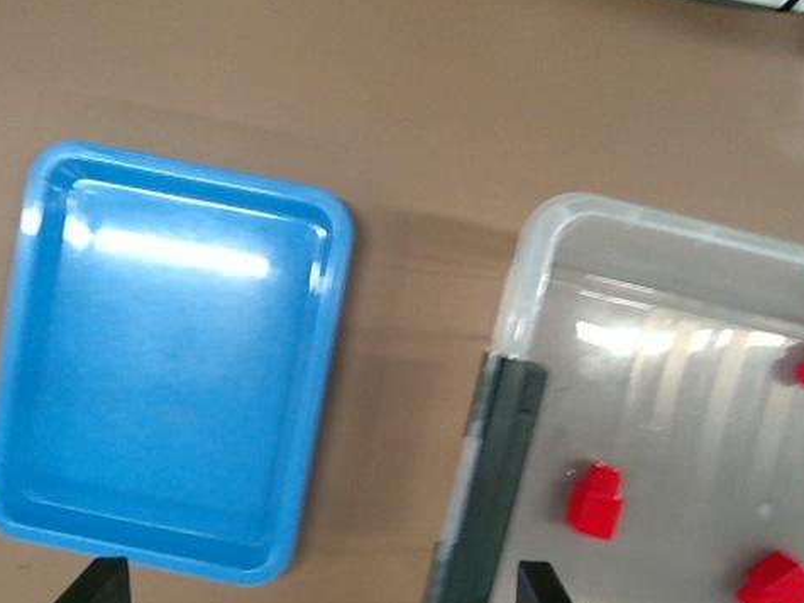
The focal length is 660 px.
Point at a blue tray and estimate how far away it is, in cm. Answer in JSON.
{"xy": [165, 361], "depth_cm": 55.7}
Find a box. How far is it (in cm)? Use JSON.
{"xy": [530, 276], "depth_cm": 38.3}
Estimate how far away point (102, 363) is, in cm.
55.8
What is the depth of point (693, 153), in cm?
53.6
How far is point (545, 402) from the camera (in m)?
0.555
